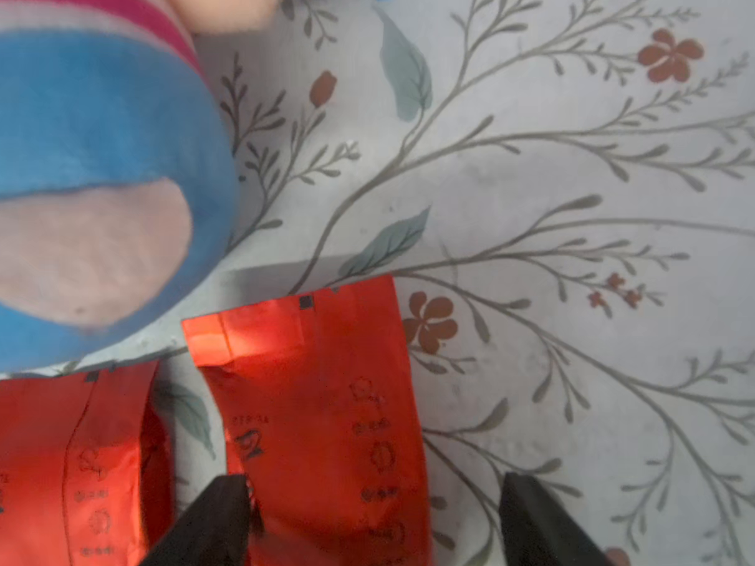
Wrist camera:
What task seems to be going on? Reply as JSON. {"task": "picking up a red packet"}
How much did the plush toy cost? Can't tell from the photo.
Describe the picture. Two shiny red packets and part of a blue, pink and beige plush toy lie on a pale floral fabric, with dark gripper tips at the bottom edge.
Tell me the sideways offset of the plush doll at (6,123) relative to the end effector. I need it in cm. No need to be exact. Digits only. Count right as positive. -5
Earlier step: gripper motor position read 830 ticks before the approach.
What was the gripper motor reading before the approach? It was 830 ticks.
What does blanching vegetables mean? Briefly boiling, then chilling them
